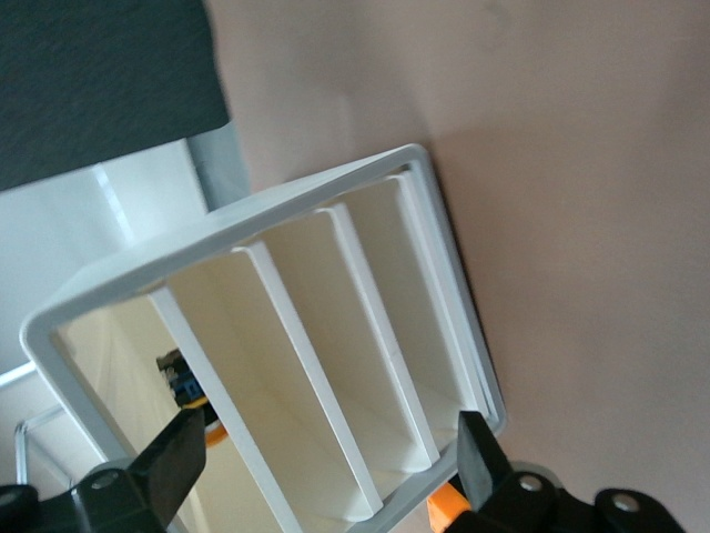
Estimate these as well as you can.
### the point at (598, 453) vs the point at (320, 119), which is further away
the point at (320, 119)

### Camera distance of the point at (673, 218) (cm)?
about 22 centimetres

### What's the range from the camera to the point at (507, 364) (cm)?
about 38 centimetres

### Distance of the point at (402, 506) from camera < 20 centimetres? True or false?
false

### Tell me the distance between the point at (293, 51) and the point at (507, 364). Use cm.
about 38 centimetres

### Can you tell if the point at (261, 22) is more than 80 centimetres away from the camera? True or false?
false

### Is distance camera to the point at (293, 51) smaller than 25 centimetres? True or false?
false

